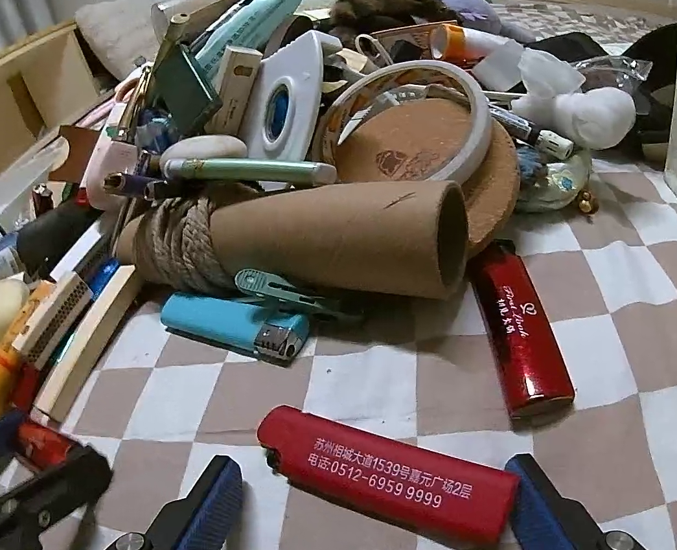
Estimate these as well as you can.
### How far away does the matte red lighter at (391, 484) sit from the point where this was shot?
Estimated at 8.9 cm.

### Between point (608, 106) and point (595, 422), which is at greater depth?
Point (608, 106), it's more distant.

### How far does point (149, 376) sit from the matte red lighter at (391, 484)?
I'd say 12.0 cm.

